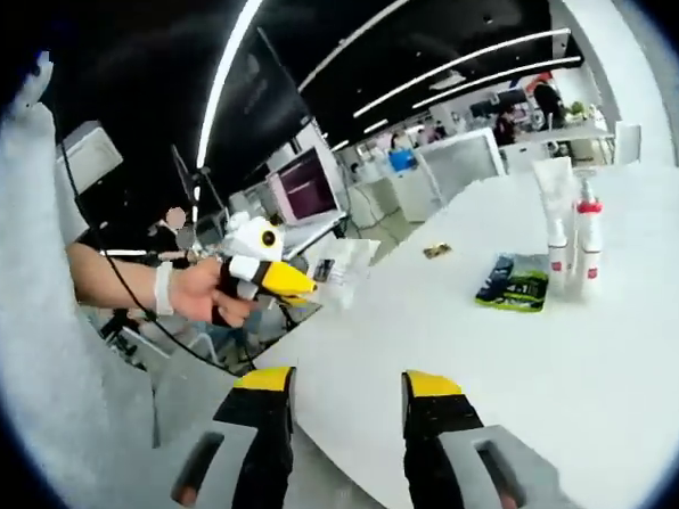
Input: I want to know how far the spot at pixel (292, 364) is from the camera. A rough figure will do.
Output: 39 cm
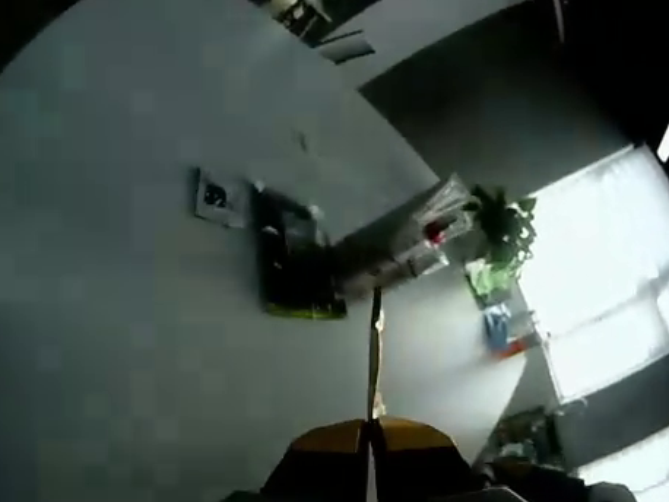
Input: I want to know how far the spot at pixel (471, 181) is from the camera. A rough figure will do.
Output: 254 cm
